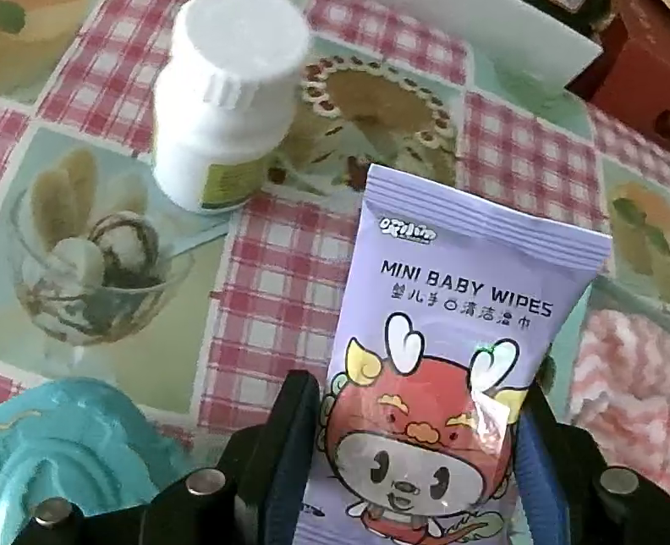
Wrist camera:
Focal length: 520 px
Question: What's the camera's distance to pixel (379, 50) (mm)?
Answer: 324

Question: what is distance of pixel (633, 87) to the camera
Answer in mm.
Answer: 442

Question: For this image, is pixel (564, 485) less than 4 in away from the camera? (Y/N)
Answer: Y

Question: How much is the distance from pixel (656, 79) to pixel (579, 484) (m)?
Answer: 0.518

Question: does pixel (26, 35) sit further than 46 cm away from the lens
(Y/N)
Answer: N

